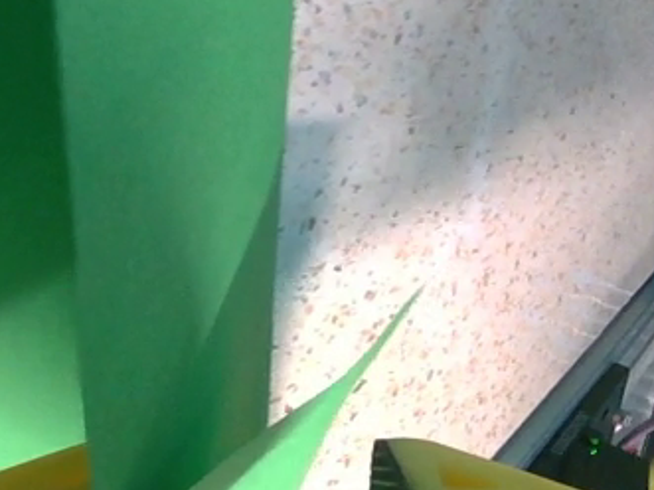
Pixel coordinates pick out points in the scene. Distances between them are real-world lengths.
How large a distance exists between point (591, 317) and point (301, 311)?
29.5 centimetres

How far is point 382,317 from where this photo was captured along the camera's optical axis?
217 millimetres

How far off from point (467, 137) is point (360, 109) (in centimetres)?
6.3

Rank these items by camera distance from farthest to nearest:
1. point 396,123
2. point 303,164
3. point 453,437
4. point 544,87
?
point 453,437, point 544,87, point 396,123, point 303,164

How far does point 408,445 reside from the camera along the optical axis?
0.087 metres

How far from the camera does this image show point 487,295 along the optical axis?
0.930 feet

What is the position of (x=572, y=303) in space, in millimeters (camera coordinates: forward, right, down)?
(389, 118, 28)

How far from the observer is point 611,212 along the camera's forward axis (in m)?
0.399

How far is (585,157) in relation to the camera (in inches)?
13.19

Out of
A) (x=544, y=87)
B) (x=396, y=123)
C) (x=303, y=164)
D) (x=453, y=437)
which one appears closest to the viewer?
(x=303, y=164)

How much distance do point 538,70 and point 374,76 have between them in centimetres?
10.4

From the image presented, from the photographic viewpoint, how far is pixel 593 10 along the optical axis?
0.288 meters

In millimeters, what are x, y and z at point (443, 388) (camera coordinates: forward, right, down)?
(275, 40, 49)

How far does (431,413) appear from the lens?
0.273 m

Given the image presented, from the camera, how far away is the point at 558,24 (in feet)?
0.861

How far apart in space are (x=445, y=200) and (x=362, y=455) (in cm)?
8.0

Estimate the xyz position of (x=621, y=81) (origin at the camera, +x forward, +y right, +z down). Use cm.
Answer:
(34.7, 12.9, -7.2)

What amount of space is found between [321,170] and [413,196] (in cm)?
4.9

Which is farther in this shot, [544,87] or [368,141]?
[544,87]

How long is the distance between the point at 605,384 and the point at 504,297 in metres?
0.235

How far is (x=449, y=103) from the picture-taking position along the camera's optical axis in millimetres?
213

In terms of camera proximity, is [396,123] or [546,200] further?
[546,200]

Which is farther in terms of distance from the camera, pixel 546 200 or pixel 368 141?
pixel 546 200
